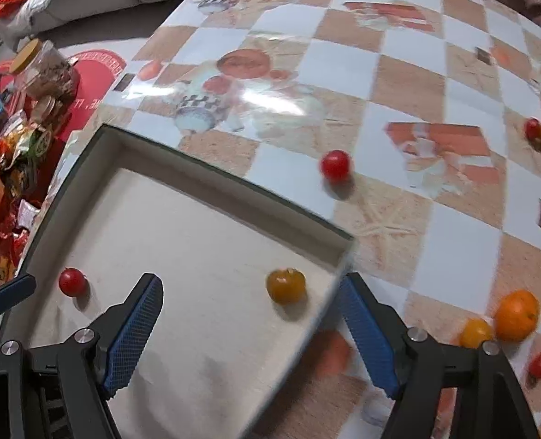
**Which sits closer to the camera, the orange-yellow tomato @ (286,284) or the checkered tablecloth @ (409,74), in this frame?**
the orange-yellow tomato

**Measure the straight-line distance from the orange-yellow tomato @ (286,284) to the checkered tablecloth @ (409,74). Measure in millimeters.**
About 204 millimeters apart.

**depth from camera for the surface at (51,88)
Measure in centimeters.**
It's roughly 47.4 centimeters from the lens.

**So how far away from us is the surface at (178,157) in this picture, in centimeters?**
Estimated at 17.6 centimeters.

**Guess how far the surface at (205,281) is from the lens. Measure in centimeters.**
Close to 17.8 centimeters.

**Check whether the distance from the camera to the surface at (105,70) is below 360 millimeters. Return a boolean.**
false

